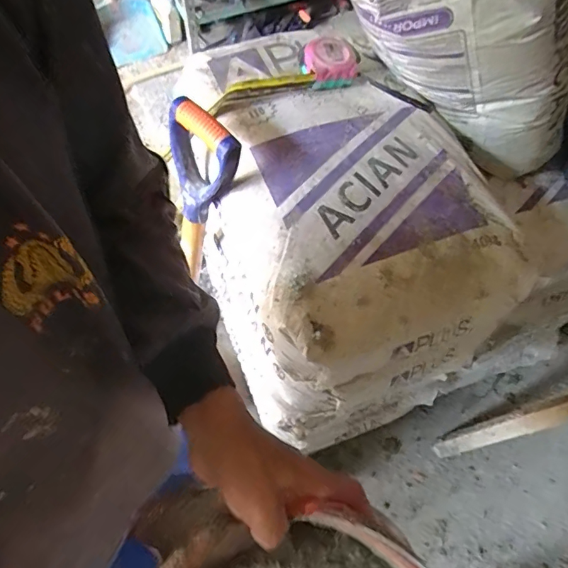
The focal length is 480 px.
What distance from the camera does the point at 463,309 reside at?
25.98 inches

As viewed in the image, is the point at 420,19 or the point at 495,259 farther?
the point at 495,259

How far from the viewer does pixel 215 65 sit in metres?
0.748

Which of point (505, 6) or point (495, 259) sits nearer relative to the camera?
point (505, 6)

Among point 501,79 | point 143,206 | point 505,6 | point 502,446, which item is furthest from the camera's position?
point 502,446

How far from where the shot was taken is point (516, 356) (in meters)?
1.280

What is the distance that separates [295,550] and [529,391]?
1.313 metres

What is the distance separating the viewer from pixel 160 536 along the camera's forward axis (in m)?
1.228

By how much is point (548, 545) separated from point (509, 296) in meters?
1.008

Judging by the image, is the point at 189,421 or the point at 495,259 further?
the point at 495,259

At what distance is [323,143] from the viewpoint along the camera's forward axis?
68.6 cm

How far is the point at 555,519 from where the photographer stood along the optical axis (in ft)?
4.339

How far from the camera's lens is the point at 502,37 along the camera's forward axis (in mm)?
592

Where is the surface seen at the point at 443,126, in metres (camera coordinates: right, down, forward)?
(0.253, -0.250, 0.759)

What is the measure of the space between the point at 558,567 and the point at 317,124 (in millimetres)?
1331

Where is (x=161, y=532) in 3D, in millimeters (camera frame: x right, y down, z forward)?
(-315, 639, 1232)

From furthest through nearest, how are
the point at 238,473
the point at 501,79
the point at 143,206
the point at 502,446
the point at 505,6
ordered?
the point at 502,446 → the point at 501,79 → the point at 505,6 → the point at 143,206 → the point at 238,473

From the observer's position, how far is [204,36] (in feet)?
7.332

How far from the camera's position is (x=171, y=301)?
35.9cm

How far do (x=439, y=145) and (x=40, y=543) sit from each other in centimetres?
68.7

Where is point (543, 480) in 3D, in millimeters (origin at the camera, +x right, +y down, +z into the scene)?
(733, 555, 1355)

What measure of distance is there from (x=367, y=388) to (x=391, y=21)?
51.0 cm

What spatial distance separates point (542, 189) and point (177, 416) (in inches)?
30.86
